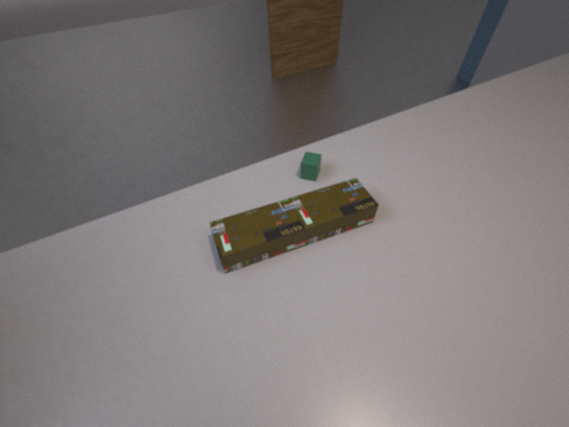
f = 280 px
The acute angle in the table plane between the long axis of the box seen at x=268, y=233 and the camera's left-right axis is 21 deg.
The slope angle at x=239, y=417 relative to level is 0 deg.
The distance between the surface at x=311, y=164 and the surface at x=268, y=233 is 5.4 in.
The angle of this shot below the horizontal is 49 deg.
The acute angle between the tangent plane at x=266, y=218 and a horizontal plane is 0 deg.
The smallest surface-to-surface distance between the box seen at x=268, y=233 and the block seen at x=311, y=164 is 1.8 in.
